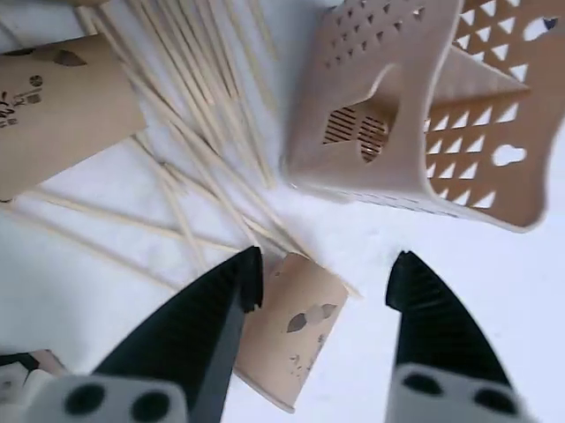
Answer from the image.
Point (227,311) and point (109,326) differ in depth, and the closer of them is point (227,311).
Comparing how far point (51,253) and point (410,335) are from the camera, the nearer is point (410,335).
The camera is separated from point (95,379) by 3.0 inches.
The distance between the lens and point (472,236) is 14.6 inches.
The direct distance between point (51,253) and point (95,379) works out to 8.0 inches.
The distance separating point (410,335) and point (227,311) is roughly 1.8 inches.
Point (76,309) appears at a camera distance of 10.2 inches.
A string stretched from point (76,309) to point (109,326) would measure 0.9 inches.
